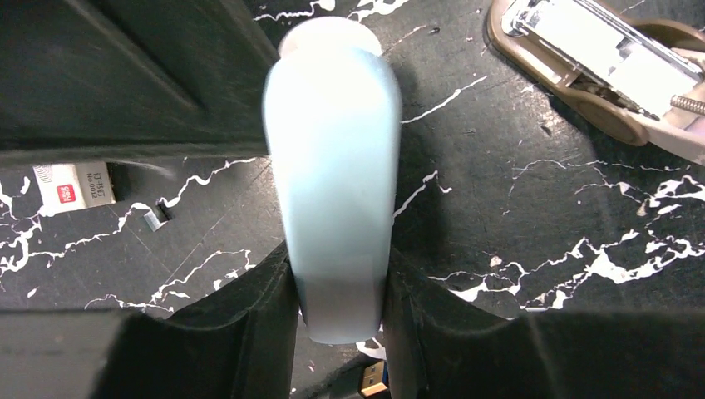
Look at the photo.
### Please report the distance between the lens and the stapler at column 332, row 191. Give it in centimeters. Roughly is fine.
It's roughly 9 cm from the lens.

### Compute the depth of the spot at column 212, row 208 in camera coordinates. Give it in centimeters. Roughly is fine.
Close to 17 cm.

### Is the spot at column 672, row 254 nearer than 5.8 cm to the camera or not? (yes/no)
no

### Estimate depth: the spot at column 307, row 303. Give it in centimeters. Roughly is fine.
About 11 cm from the camera.

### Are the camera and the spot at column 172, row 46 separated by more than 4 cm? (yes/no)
yes

